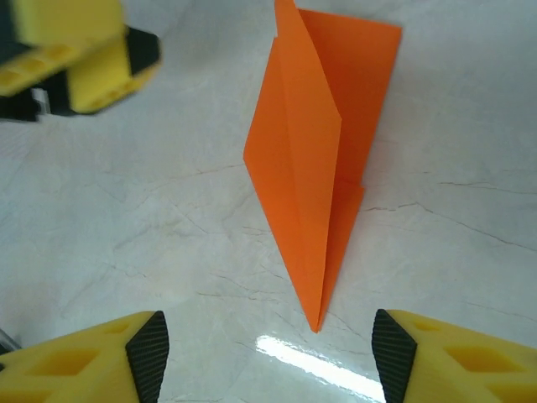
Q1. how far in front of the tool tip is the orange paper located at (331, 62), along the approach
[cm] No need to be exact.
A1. 16 centimeters.

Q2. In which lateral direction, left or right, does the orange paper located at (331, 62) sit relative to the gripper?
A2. Right.

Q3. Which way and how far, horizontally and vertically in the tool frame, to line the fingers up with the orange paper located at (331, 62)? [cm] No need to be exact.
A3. Right: 4 centimeters, up: 6 centimeters.

